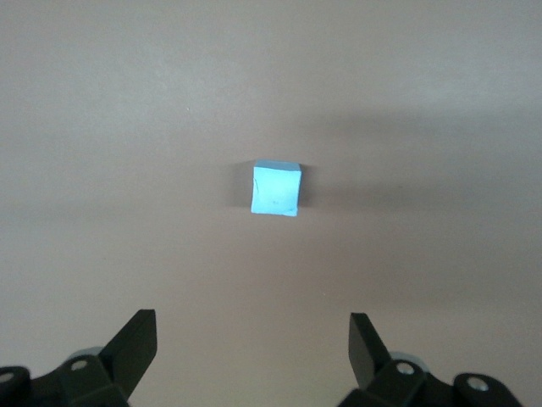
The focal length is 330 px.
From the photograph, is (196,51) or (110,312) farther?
(110,312)

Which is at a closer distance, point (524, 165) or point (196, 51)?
point (196, 51)

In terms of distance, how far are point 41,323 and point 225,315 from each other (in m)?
0.310

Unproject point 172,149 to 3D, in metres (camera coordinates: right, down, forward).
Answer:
(-0.143, -0.081, 0.461)

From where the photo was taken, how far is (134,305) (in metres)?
0.532

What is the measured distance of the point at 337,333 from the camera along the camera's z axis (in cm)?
54.2

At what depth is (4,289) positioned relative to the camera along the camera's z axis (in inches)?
20.70

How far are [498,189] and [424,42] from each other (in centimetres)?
23.4

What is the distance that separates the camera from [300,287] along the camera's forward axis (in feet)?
1.701

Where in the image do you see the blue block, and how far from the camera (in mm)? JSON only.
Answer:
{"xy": [276, 188], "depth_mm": 420}

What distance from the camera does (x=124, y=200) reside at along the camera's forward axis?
1.583 feet

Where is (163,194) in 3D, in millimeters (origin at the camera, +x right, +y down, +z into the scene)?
(-162, -18, 480)

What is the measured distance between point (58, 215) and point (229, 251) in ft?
0.861

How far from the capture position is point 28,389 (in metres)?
0.099

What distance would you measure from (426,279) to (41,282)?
0.612m

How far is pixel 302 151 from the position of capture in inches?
18.14

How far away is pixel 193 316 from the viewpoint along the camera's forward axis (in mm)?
536

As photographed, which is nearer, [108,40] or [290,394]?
[108,40]
